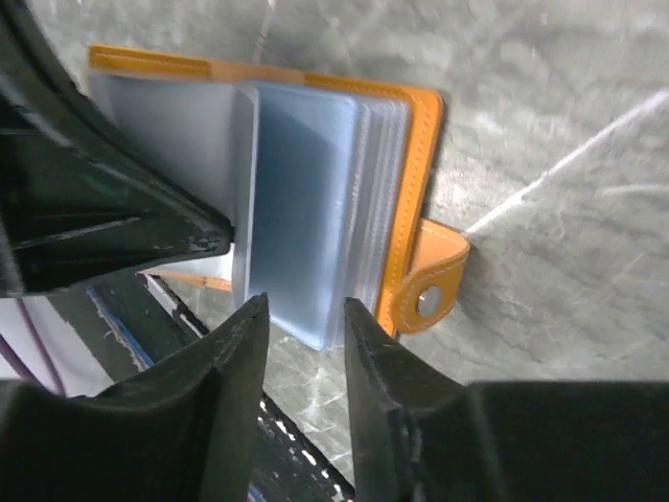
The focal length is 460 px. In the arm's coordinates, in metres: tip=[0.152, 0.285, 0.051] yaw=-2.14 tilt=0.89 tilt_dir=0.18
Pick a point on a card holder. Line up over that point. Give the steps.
Card holder: at (425, 251)
Where the gripper would land: (337, 291)
Gap right in the image ~ 0.023 m
Gap up in the image ~ 0.014 m
Image right, in the arm's axes = (cos(yaw), sin(yaw)) = (cos(-2.14), sin(-2.14)) = (-0.539, -0.842)
Image up, in the arm's axes = (-sin(yaw), cos(yaw)) = (0.842, -0.539)
Move = gap right * image right + gap up * image up = 0.023 * (-0.539, -0.842) + 0.014 * (0.842, -0.539) = (-0.001, -0.027) m
New position = tip + move = (0.152, 0.285) + (-0.001, -0.027) = (0.151, 0.258) m
Length of the move = sqrt((-0.001)**2 + (-0.027)**2) = 0.027 m
Lined up already (within 0.02 m)? 0.027 >= 0.02, so no
